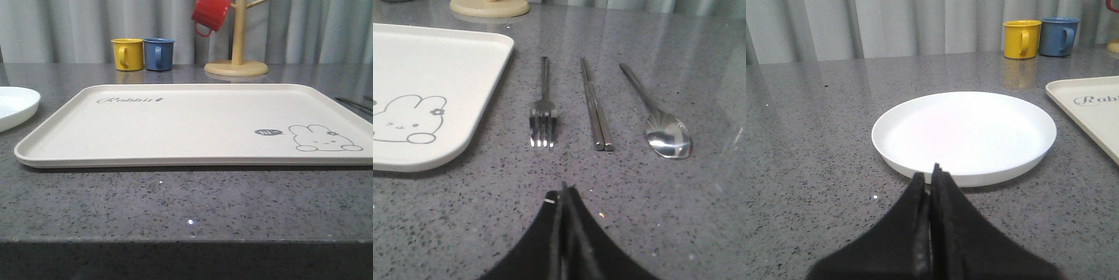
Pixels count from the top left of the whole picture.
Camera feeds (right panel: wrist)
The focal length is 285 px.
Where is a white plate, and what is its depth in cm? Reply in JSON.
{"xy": [964, 134], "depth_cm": 31.5}
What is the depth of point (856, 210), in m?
0.217
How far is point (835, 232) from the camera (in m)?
0.199
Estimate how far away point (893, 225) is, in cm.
7.6
